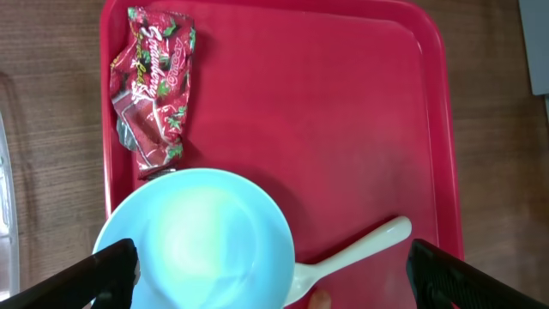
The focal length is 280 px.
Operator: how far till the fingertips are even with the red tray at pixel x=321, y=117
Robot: Around 16.7cm.
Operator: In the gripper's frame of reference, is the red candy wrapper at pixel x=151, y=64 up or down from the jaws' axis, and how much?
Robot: 4.3cm up.
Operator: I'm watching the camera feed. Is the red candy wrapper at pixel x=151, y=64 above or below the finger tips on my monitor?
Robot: Above.
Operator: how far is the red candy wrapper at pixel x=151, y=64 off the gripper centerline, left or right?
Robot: 8.8cm to the left.
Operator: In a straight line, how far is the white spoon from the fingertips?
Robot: Around 18.9cm.
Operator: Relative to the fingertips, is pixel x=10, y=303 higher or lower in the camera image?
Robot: Lower.
